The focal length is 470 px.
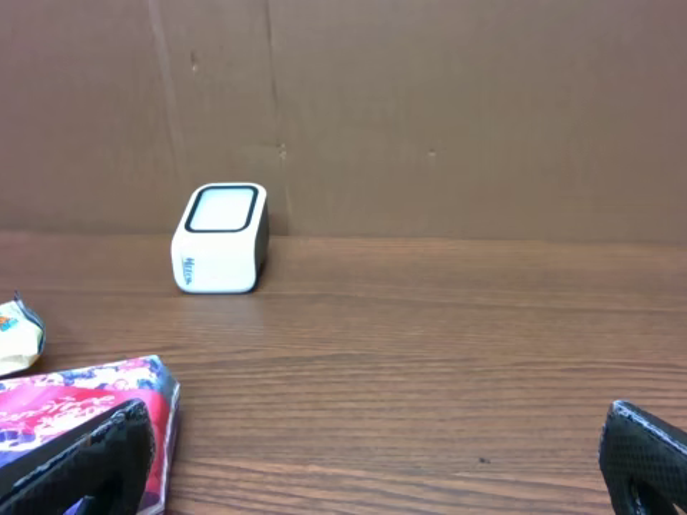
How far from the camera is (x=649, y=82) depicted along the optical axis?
1.670 feet

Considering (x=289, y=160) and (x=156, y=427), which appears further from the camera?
(x=289, y=160)

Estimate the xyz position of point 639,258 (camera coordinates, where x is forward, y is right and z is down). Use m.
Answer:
(0.546, 0.364, 0.001)

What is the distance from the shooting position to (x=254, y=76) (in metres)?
0.575

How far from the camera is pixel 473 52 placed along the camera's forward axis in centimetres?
52.6

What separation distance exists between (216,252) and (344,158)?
212mm

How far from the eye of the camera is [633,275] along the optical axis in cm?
50.7

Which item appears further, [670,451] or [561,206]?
[561,206]

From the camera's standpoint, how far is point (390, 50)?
539 millimetres

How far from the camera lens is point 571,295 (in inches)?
18.70

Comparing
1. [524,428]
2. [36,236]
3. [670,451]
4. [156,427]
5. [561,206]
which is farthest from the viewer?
[36,236]

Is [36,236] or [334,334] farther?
[36,236]

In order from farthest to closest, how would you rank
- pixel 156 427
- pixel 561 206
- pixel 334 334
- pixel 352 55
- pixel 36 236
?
pixel 36 236, pixel 561 206, pixel 352 55, pixel 334 334, pixel 156 427

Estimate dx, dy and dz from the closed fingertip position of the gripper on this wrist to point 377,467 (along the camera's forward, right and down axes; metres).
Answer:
(0.205, 0.016, 0.101)

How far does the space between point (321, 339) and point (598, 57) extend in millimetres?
442

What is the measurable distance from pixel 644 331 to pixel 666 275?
13.4cm

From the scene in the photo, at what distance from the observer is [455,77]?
21.27 inches

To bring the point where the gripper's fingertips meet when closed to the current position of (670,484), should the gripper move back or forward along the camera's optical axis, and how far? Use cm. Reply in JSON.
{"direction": "back", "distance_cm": 2.4}

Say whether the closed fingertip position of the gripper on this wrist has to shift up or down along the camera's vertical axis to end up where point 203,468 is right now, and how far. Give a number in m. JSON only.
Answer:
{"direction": "down", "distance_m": 0.103}

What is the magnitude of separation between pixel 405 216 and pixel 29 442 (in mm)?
471

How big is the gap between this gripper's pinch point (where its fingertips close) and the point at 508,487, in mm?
233

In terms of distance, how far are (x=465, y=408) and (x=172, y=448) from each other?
0.680 feet

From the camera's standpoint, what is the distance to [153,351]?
0.428 metres

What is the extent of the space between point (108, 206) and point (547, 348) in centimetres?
61.1

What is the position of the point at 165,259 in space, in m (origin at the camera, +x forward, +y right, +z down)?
(0.603, -0.224, 0.003)

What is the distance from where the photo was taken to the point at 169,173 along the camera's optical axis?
2.128ft

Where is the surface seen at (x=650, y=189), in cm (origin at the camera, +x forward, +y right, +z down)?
(56.2, 39.1, -8.7)
